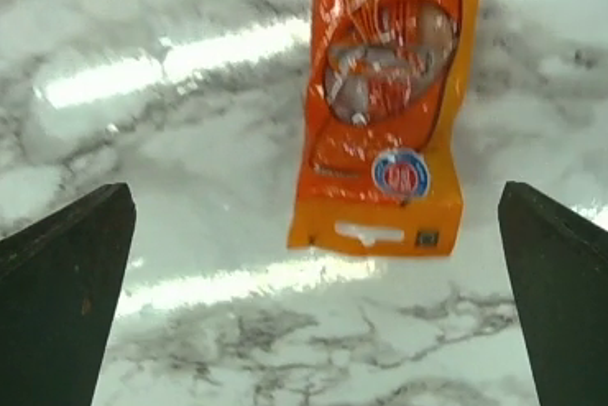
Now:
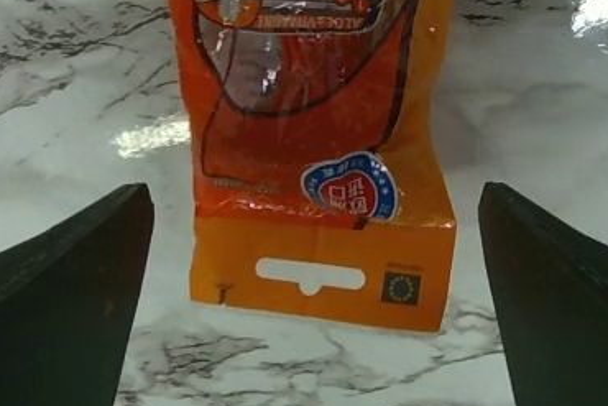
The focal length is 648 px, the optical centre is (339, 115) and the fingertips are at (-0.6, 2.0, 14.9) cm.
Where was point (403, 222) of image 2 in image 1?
[430, 201]
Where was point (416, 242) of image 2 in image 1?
[438, 212]
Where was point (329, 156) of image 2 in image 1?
[391, 152]
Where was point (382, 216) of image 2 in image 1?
[418, 194]
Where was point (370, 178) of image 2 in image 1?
[414, 168]
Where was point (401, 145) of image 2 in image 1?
[434, 151]
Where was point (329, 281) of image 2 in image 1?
[380, 237]
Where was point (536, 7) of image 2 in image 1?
[515, 86]
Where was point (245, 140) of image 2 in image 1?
[340, 142]
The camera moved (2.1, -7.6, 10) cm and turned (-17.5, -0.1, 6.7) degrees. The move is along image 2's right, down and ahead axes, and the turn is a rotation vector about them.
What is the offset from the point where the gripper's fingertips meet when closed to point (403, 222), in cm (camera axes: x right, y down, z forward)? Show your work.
Same point in image 1: (430, 201)
Lens distortion: small
Without the rotation = (430, 201) rotated by (17.5, 0.1, -6.7) degrees = (430, -10)
Disparity in y = -10 − 222 = -232 px
Pixels from centre = -10 − 115 = -125 px
Depth = (focal length × move down − pixels from centre × move ahead) ÷ disparity = (648 × (-7.6) − (-125) × 10) ÷ (-232) = (-4924.8 − (-1250)) ÷ (-232) = -3674.8 ÷ (-232) = 15.8 cm
Right of the camera = (x − centre x) × depth ÷ focal length = (403 − 339) × 15.8 ÷ 648 = 1.6 cm
Down from the camera = (y − centre y) × depth ÷ focal length = (222 − 115) × 15.8 ÷ 648 = 2.6 cm
Offset = (right, down, depth) − fingertips = (1.6, 2.6, 15.8) − (-0.6, 2.0, 14.9) = (2.2, 0.6, 0.9) cm
Between the fingers? maybe
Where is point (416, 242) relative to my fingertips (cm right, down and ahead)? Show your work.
Same point in image 1: (438, 212)
Lens distortion: small
Without the rotation = (438, 212) rotated by (17.5, 0.1, -6.7) degrees = (439, 1)
Disparity in y = 1 − 242 = -241 px
Pixels from centre = 1 − 115 = -114 px
Depth = (focal length × move down − pixels from centre × move ahead) ÷ disparity = (648 × (-7.6) − (-114) × 10) ÷ (-241) = (-4924.8 − (-1140)) ÷ (-241) = -3784.8 ÷ (-241) = 15.7 cm
Right of the camera = (x − centre x) × depth ÷ focal length = (416 − 339) × 15.7 ÷ 648 = 1.9 cm
Down from the camera = (y − centre y) × depth ÷ focal length = (242 − 115) × 15.7 ÷ 648 = 3.1 cm
Offset = (right, down, depth) − fingertips = (1.9, 3.1, 15.7) − (-0.6, 2.0, 14.9) = (2.5, 1.1, 0.8) cm
Between the fingers? maybe
